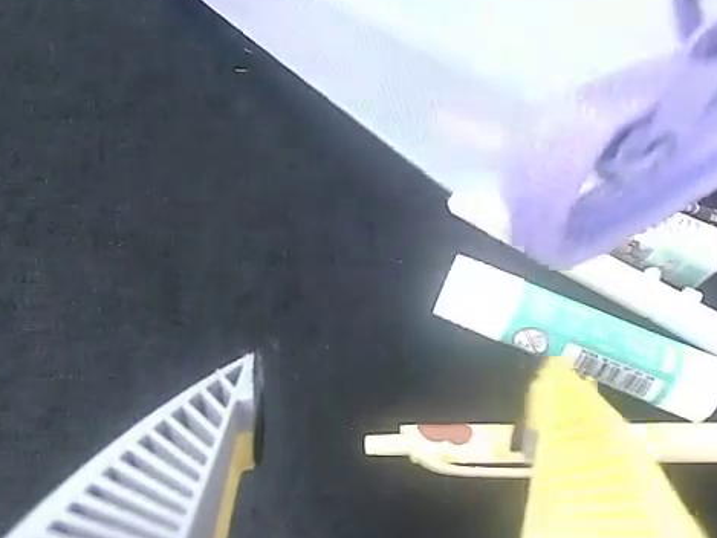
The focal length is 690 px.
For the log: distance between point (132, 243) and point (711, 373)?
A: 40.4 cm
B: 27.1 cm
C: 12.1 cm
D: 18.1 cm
D

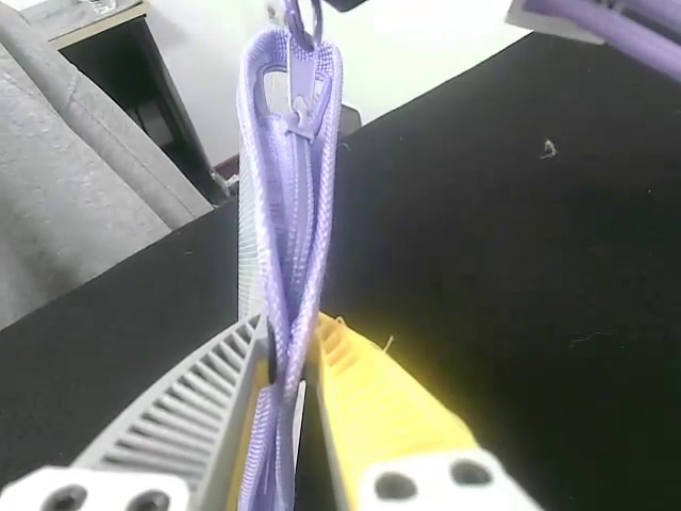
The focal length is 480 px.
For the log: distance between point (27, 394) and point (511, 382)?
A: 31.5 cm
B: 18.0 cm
A

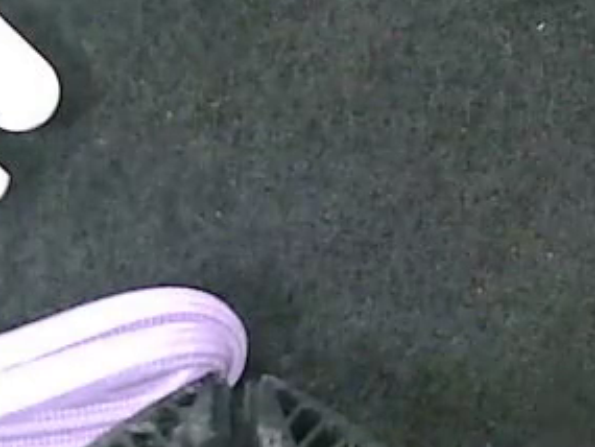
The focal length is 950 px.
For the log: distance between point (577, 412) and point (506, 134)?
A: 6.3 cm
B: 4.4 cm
B

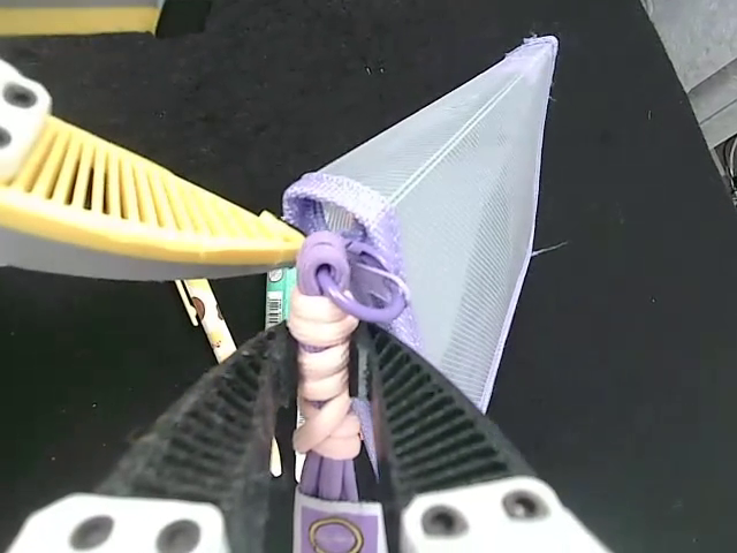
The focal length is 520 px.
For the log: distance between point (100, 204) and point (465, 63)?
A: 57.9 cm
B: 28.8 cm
B

